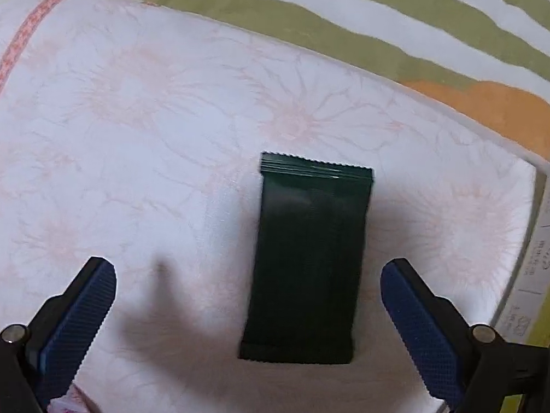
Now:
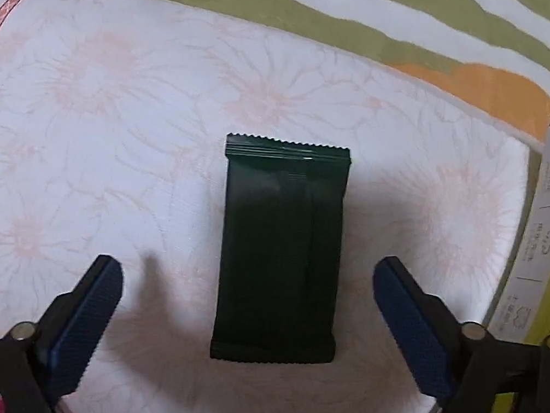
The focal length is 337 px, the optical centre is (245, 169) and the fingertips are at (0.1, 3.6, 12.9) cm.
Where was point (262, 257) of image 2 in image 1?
[291, 266]
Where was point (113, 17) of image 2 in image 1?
[148, 32]
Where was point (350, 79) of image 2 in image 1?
[374, 102]
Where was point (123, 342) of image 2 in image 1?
[153, 343]
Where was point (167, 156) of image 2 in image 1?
[203, 169]
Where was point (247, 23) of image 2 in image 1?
[279, 43]
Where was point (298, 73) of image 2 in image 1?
[327, 95]
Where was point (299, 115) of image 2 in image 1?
[327, 136]
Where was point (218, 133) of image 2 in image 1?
[253, 150]
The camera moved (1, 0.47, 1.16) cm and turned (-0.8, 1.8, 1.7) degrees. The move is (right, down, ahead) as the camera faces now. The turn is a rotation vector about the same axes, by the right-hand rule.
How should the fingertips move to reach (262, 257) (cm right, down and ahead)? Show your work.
Match in image 1: (291, 266)
Lens distortion: small
Without the rotation = (291, 266) rotated by (0.8, -1.8, -1.7) degrees = (283, 259)
Shift in x = 283 - 262 = 21 px
Pixels from centre = 283 - 245 = 38 px
Depth = (focal length · move right - pixels from centre · move ahead) / shift = (337 · 1 - 38 · 1.16) / 21 = (337 - 44.08) / 21 = 292.92 / 21 = 13.9 cm
Right of the camera = (x - centre x) · depth / focal length = (262 - 245) · 13.9 / 337 = 0.7 cm
Down from the camera = (y - centre y) · depth / focal length = (257 - 169) · 13.9 / 337 = 3.6 cm
From the fingertips = (right, down, depth) - fingertips = (0.7, 3.6, 13.9) - (0.1, 3.6, 12.9) = (0.6, 0.0, 1.0) cm
If I closed now, would that point be between the fingertips? maybe
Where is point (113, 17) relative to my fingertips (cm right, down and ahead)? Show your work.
Match in image 1: (148, 32)
Lens distortion: too large to triangulate
Estimated depth ≈ 16.5 cm
Right of the camera ≈ -7.4 cm
Down from the camera ≈ -8.5 cm
From the fingertips = (right, down, depth) - fingertips = (-7.4, -8.5, 16.5) - (0.1, 3.6, 12.9) = (-7.5, -12.1, 3.6) cm
If I closed now, would that point be between the fingertips? no
